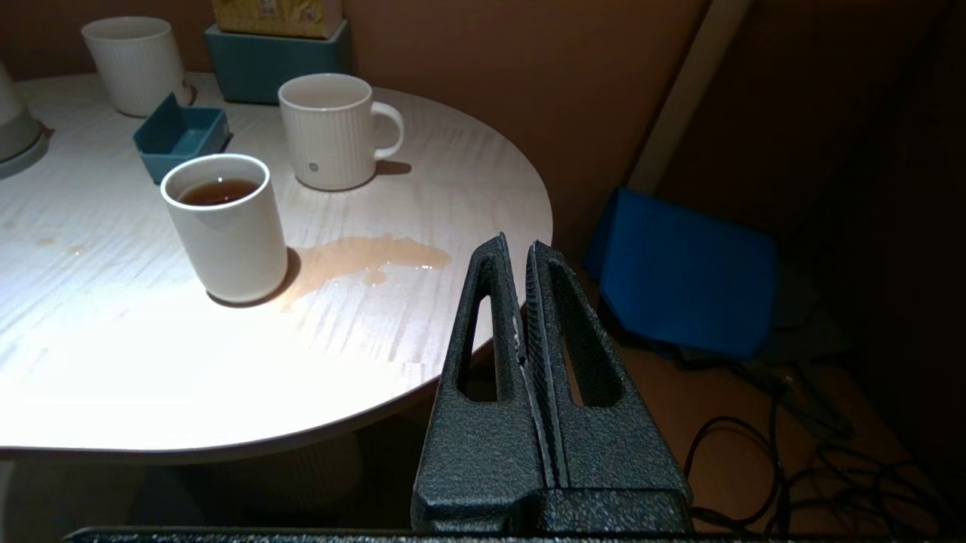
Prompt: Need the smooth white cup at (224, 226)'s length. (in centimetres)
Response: about 12 centimetres

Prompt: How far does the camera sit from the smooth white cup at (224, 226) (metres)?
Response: about 0.34 metres

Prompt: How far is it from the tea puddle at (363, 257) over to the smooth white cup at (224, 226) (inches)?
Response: about 5 inches

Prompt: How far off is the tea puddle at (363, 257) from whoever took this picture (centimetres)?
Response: about 45 centimetres

